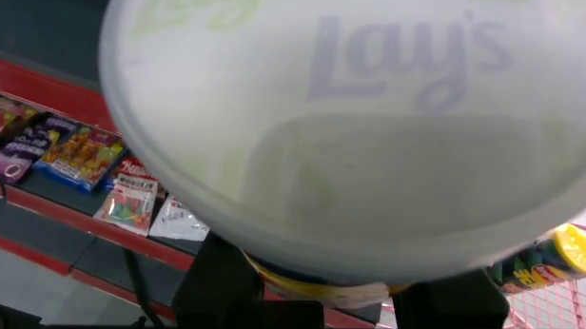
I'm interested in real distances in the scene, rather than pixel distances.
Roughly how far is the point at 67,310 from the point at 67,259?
15.8 centimetres

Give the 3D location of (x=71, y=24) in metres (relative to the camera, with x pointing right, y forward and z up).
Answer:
(-0.290, 0.409, 0.184)

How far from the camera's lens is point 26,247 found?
1.018 meters

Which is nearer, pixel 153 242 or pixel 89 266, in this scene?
pixel 153 242

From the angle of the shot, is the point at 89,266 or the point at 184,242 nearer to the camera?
the point at 184,242

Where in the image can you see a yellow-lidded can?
(554, 261)

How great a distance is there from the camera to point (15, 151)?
742 mm

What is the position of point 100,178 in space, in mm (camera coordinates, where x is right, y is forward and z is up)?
(-441, 711, -32)

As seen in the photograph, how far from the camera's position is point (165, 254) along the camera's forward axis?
668 mm

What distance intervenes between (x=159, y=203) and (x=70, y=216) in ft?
0.650

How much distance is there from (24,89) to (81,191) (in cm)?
42.2

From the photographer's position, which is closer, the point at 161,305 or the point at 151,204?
the point at 151,204

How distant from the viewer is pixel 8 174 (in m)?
0.707

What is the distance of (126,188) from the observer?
0.694 meters

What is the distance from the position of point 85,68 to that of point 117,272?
85.3cm

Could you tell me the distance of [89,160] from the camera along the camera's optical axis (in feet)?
2.395

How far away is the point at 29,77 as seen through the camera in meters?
0.343

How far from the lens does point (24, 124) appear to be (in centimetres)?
79.7
